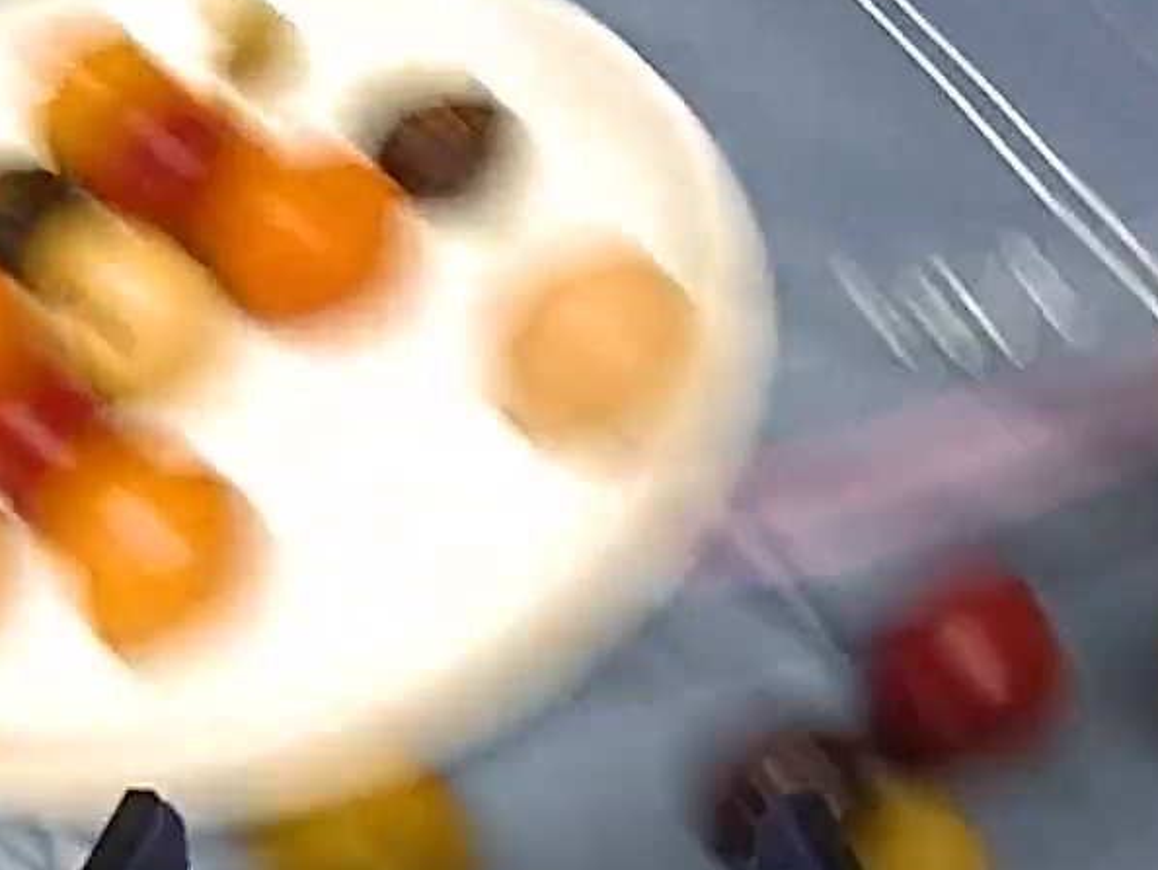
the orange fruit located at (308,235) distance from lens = 248 mm
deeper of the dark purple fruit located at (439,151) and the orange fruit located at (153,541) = the dark purple fruit
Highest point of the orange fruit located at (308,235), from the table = 36 mm
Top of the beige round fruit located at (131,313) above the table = 37 mm
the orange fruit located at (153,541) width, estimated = 32 mm
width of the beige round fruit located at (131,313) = 32 mm
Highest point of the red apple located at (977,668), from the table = 32 mm
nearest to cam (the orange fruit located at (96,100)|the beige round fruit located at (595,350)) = the beige round fruit
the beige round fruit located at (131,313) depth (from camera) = 234 mm
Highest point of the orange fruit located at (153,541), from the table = 35 mm
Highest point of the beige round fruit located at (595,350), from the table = 37 mm
